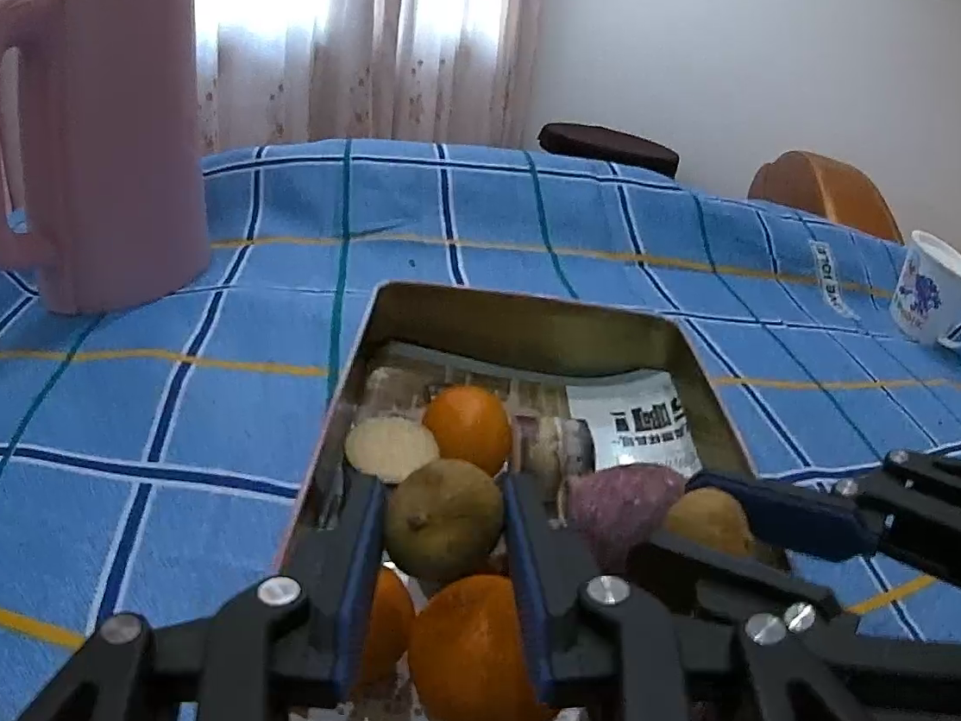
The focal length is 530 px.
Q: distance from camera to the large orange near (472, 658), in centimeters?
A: 10.7 cm
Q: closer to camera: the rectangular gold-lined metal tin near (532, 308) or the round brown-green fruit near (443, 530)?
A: The round brown-green fruit
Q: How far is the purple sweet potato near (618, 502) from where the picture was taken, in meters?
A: 0.143 m
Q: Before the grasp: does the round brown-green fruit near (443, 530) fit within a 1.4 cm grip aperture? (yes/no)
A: No
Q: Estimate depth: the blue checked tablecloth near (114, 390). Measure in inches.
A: 8.6 in
